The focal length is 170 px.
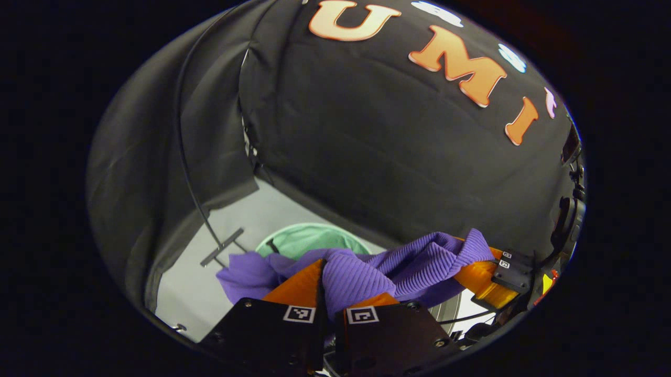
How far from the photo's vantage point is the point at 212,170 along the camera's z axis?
576 mm

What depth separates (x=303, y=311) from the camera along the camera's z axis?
0.065 metres

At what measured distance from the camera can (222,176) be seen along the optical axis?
637mm

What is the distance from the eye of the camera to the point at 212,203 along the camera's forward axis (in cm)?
68.9

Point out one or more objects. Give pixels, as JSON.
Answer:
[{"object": "purple garment", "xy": [367, 272]}, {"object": "green hamper", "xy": [309, 238]}]

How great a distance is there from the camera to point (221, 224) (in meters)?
0.721

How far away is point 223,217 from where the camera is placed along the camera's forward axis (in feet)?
2.444
